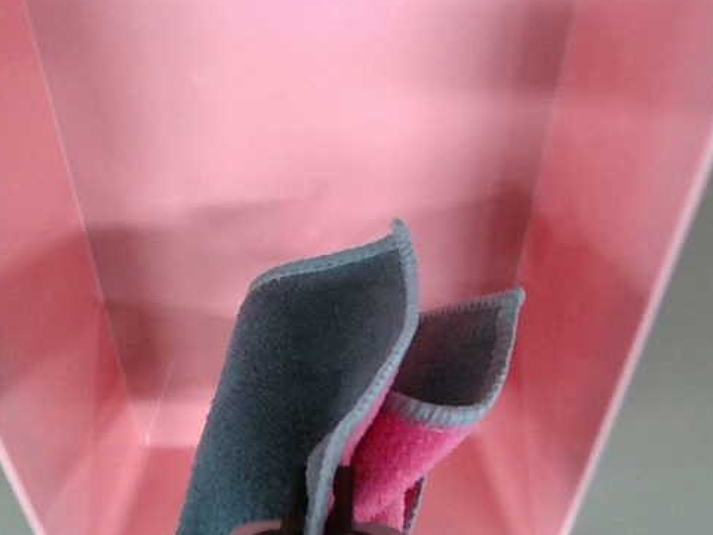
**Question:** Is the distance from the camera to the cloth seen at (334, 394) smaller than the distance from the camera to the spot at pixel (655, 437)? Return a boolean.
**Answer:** True

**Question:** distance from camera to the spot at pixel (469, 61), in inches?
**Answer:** 9.7 inches

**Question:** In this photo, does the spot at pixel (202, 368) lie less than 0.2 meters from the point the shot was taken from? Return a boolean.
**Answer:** False

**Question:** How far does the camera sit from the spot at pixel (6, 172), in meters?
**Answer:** 0.215 meters

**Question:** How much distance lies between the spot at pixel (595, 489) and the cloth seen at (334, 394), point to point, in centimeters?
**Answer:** 32.4 centimeters

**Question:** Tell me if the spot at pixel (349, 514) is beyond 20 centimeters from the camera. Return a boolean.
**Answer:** False

